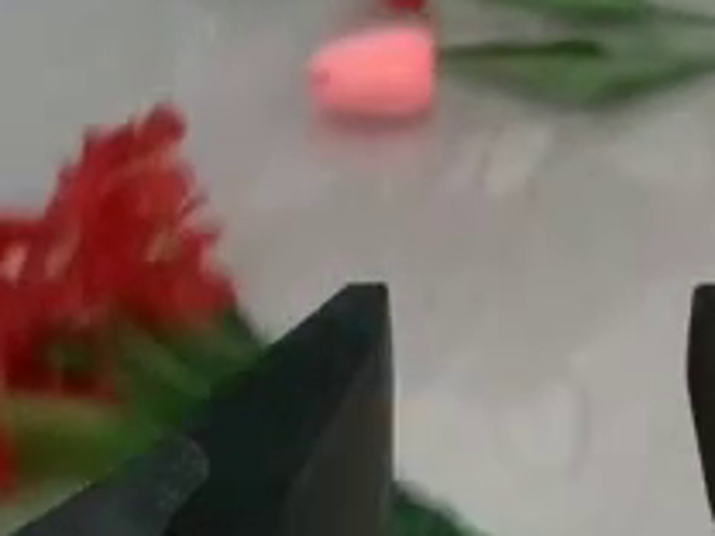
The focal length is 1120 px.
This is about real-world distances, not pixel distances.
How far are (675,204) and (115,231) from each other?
0.18m

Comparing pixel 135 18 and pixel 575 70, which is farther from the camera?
pixel 135 18

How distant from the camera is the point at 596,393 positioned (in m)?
0.30

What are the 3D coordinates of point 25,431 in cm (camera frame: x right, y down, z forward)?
(-7.7, 3.7, 27.1)

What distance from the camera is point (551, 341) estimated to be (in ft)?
1.05

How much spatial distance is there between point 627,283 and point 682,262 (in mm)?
21

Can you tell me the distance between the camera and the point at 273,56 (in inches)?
17.11

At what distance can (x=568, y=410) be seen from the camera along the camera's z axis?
30.0cm

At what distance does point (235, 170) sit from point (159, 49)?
0.285ft

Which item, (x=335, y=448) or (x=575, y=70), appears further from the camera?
(x=575, y=70)

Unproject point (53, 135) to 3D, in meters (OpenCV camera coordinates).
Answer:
(-0.106, -0.047, 0.398)

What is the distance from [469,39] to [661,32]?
0.260 ft

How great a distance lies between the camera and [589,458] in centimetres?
28.9

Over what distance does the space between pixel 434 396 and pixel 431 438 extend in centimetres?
1.4

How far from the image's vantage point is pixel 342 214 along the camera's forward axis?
1.191 ft

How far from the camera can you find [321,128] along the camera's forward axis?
1.305 feet

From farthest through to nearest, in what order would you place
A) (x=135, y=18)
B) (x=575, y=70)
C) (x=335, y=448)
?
(x=135, y=18) > (x=575, y=70) > (x=335, y=448)

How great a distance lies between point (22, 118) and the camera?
0.41 meters

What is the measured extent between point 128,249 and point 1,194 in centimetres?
9.4

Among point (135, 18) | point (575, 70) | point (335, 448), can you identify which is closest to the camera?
point (335, 448)

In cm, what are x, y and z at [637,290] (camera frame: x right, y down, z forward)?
(8.5, 0.6, 33.4)

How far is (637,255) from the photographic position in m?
0.35
